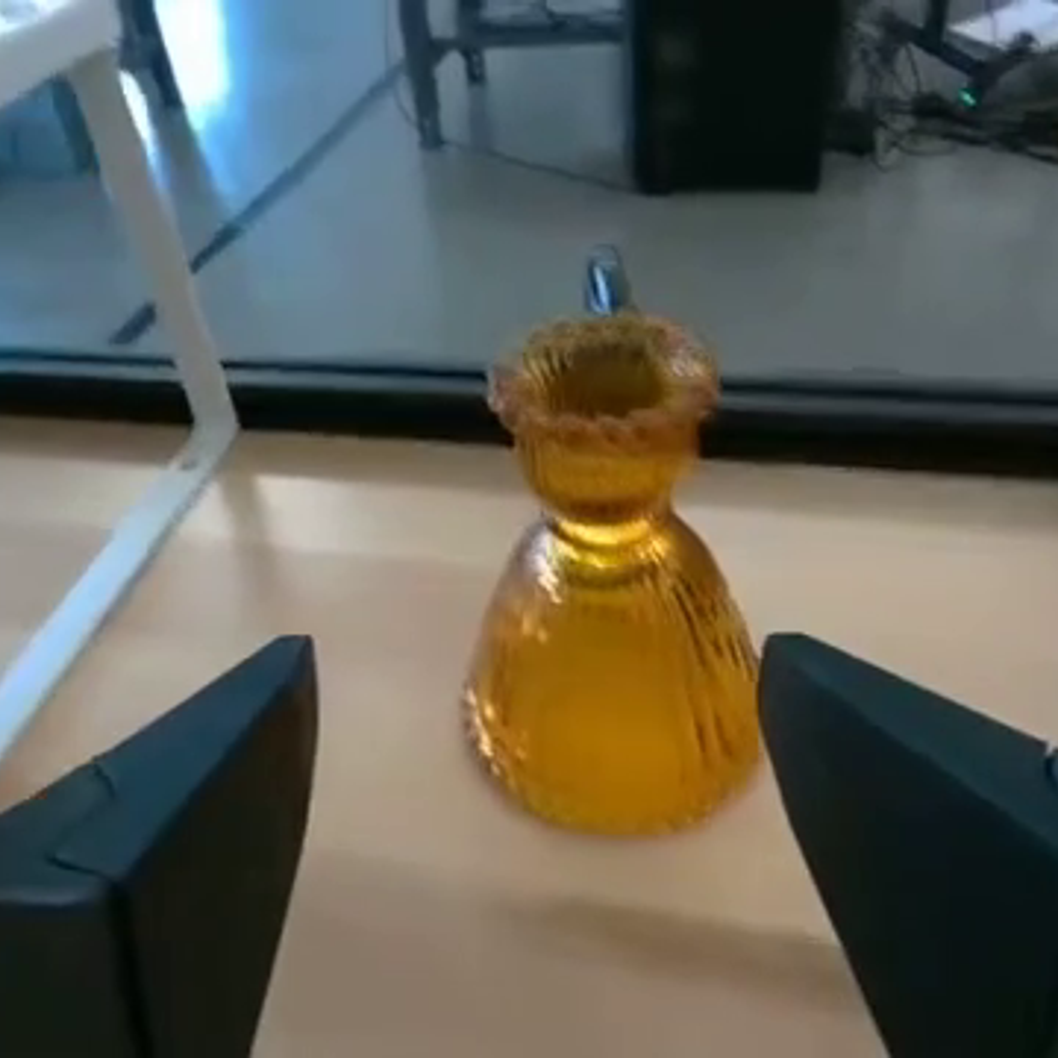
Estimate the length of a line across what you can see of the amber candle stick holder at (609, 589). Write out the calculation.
Physical size ≈ 10.3 cm
Edges: (609, 307), (609, 833)
Apparent size = 833 - 307 = 526 px
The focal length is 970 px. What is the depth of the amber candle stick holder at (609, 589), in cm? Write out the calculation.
Distance from the camera = focal length · physical size / apparent size = 970 · 10.3 / 526 = 19.0 cm
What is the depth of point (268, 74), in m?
3.637
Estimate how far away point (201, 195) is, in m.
2.839
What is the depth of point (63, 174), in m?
3.140
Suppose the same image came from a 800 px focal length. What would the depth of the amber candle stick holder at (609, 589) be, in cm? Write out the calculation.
Distance from the camera = focal length · physical size / apparent size = 800 · 10.3 / 526 = 15.7 cm
